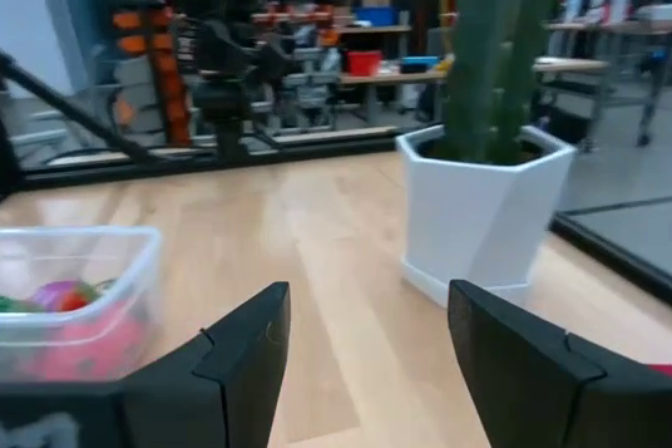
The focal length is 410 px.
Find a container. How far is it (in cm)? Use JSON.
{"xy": [365, 60], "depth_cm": 230.6}
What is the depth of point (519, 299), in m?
0.349
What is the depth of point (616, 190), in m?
2.688
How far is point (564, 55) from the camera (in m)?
3.366
